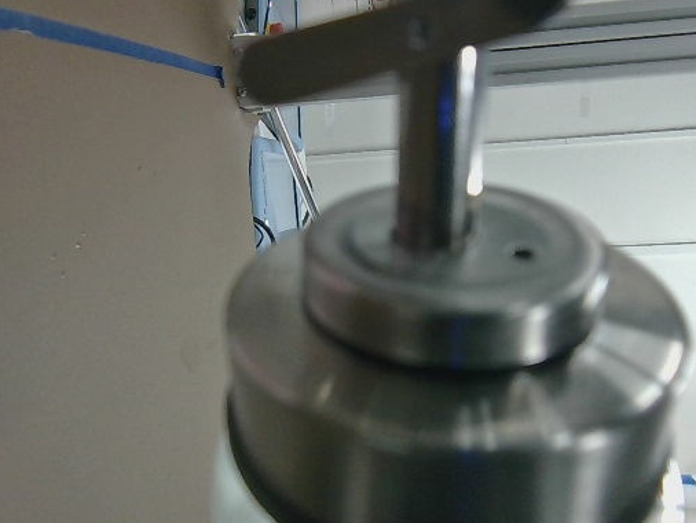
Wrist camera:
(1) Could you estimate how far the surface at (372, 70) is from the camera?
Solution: 4.9in
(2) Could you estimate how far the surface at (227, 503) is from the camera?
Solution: 7.7in
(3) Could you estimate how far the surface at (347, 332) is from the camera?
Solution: 5.4in
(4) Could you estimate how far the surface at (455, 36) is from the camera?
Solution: 4.7in
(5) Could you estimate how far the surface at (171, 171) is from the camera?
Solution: 17.9in
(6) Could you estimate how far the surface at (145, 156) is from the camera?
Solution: 16.3in
